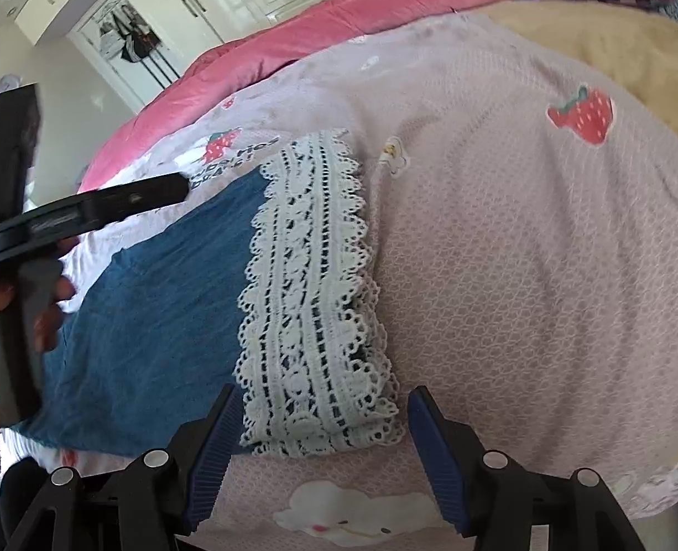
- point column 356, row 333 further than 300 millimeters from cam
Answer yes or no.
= No
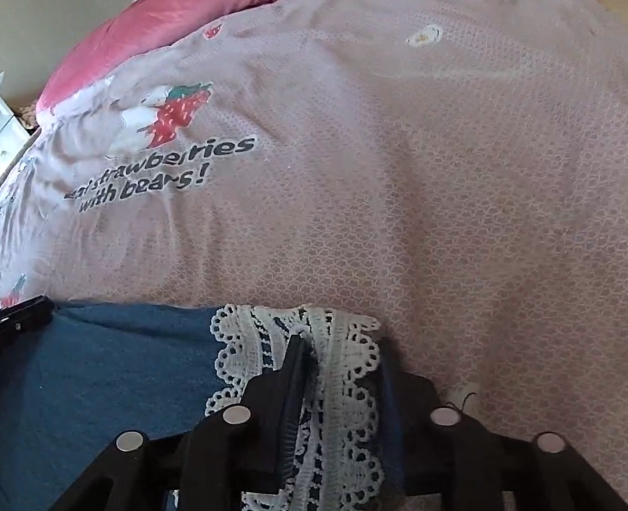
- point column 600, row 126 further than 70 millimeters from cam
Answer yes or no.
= Yes
